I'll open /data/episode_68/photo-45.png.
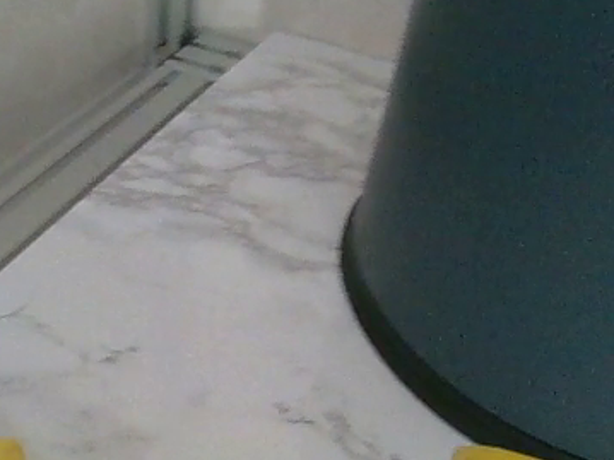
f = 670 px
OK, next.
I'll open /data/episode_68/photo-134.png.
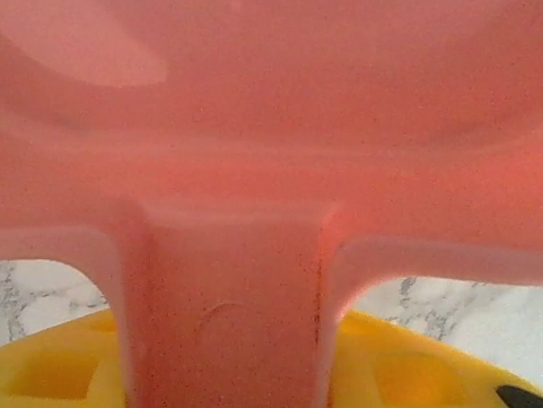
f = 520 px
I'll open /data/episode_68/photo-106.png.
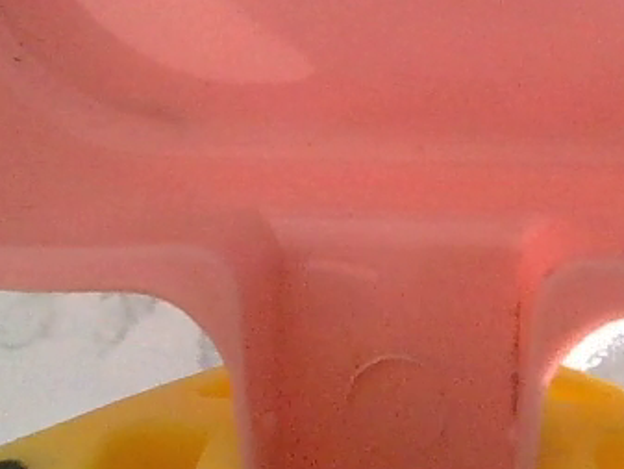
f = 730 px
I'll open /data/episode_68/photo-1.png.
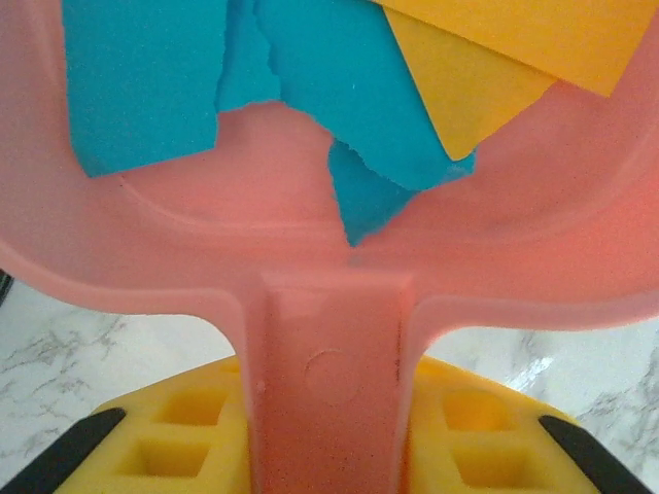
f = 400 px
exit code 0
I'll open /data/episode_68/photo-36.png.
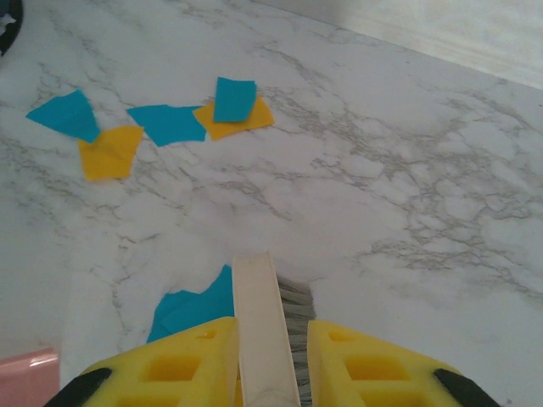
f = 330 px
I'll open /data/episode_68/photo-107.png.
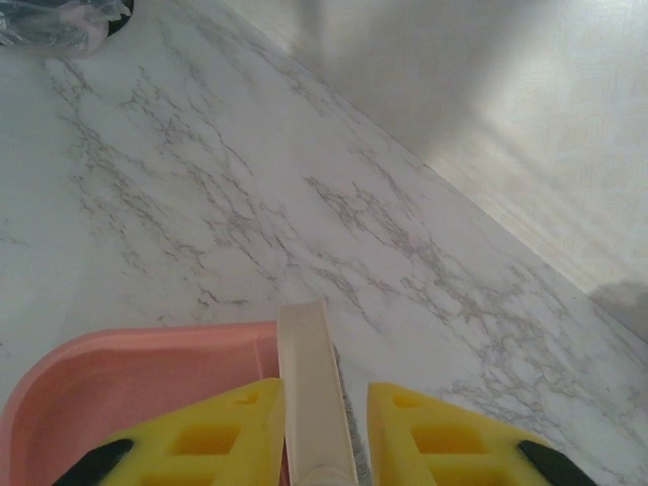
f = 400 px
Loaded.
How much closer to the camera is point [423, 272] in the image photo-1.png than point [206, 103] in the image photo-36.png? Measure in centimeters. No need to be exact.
24 centimetres
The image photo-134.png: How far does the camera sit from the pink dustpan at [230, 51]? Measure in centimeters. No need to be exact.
approx. 9 centimetres
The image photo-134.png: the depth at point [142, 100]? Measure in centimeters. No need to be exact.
approx. 9 centimetres
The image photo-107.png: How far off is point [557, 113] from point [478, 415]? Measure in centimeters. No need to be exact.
approx. 41 centimetres
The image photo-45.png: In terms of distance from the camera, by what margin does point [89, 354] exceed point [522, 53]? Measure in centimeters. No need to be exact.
approx. 6 centimetres
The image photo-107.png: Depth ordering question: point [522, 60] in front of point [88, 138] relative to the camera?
nope
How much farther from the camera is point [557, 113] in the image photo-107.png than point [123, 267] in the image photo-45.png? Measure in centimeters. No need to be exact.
9 centimetres
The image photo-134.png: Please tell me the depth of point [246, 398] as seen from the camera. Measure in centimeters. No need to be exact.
approx. 7 centimetres
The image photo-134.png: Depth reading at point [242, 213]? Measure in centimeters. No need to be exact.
approx. 6 centimetres
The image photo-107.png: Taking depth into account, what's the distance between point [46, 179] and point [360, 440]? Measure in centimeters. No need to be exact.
approx. 23 centimetres
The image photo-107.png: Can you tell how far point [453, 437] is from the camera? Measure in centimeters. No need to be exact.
approx. 7 centimetres
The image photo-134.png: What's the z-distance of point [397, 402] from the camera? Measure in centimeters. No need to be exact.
approx. 7 centimetres
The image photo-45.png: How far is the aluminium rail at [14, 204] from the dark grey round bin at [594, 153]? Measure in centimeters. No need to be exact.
approx. 28 centimetres
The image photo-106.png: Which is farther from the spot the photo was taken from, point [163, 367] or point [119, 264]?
point [163, 367]
